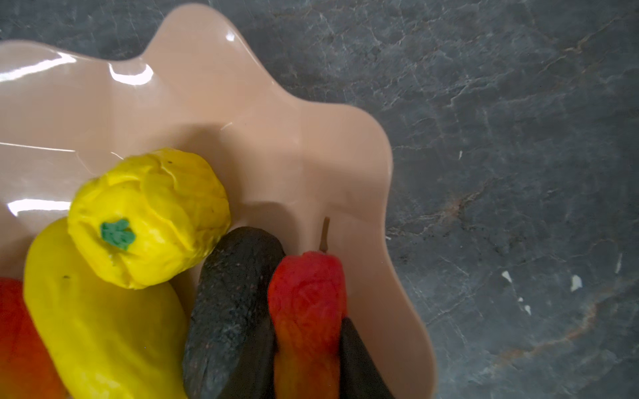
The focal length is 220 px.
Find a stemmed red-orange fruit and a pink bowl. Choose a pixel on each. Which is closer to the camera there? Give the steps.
Stemmed red-orange fruit: at (308, 293), depth ≈ 8.3 cm
Pink bowl: at (294, 120), depth ≈ 11.6 cm
Depths: 8.3 < 11.6
Closer to the camera: stemmed red-orange fruit
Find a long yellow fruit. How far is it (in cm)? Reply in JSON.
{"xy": [103, 328], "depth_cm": 10.1}
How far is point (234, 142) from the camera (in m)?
0.137
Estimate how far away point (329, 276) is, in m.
0.089
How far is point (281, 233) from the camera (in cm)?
14.6
